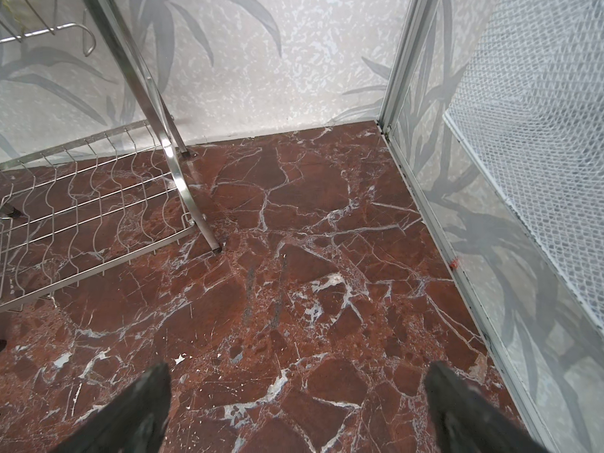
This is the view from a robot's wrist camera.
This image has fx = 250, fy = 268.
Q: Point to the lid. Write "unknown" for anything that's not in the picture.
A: unknown
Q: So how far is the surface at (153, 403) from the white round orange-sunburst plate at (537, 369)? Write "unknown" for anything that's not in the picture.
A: unknown
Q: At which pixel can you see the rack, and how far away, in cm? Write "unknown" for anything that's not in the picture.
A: (79, 219), 44.4 cm
